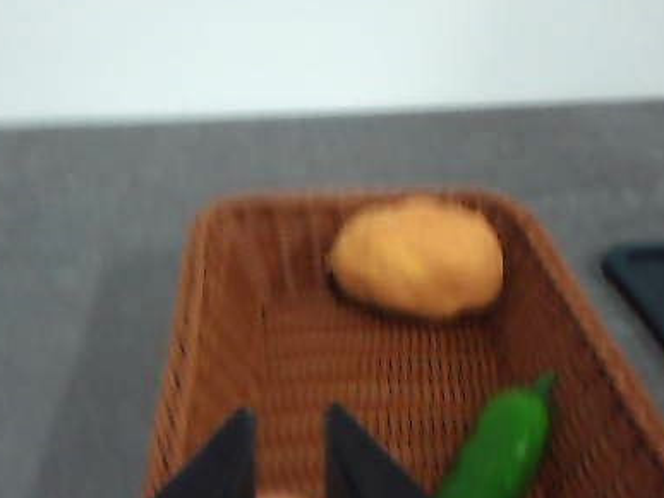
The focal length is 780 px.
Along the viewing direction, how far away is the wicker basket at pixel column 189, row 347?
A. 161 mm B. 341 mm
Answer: B
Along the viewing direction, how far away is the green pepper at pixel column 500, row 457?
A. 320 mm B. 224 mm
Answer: A
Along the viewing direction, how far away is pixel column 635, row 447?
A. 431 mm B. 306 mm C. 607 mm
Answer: B
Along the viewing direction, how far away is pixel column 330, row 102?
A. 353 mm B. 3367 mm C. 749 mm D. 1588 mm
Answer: C
